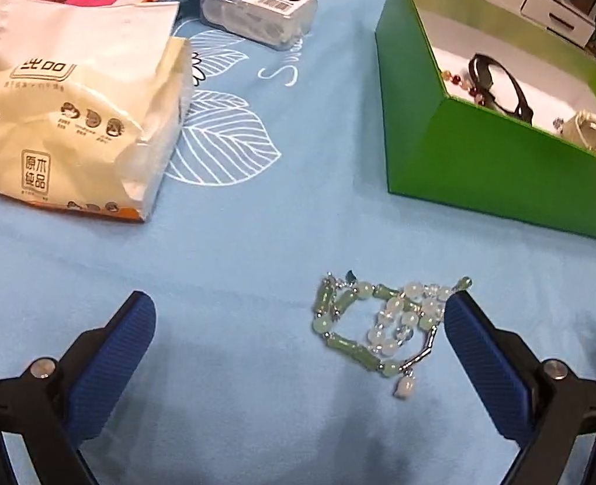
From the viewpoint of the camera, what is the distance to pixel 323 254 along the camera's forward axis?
176 mm

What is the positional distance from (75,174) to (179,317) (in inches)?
3.13

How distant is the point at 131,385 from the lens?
13.0 centimetres

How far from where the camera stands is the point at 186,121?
0.200m

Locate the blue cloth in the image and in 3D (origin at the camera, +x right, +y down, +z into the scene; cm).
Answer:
[239,230], at (-2.8, -0.6, 17.4)

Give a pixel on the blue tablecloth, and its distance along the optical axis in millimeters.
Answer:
(274, 195), 187 millimeters

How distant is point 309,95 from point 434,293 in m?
0.152

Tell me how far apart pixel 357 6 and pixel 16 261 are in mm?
381

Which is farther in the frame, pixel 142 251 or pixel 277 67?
pixel 277 67

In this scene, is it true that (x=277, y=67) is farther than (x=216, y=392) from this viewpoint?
Yes

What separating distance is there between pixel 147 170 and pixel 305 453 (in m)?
0.141

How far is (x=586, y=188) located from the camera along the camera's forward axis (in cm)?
17.2

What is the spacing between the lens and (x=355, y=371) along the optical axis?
0.151 meters

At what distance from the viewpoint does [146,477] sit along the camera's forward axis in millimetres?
113

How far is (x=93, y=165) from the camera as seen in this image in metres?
0.134

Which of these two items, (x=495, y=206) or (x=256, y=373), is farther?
(x=495, y=206)

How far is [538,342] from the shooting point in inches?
6.74

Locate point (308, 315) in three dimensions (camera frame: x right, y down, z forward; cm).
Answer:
(0.5, 3.3, 16.0)

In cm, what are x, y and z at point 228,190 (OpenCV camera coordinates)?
(-3.6, -2.7, 18.3)
